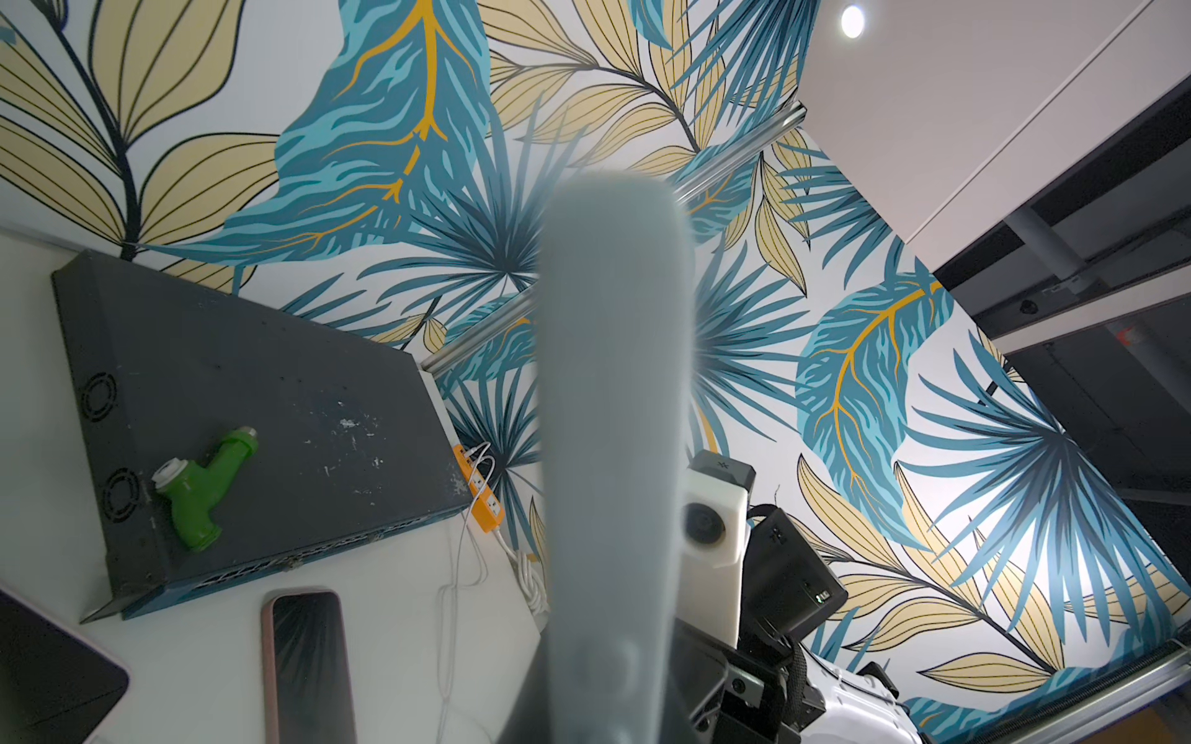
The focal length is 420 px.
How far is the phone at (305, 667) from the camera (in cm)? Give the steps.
Real span ≈ 7.0 cm
Endpoints: (265, 669), (347, 666)
Apparent span = √((347 - 265)² + (669 - 666)²) = 82 px
Depth = focal length · real span / apparent span = 420 · 7.0 / 82 = 35.9 cm
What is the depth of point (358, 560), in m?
0.493
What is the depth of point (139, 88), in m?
0.340
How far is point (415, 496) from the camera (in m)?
0.577
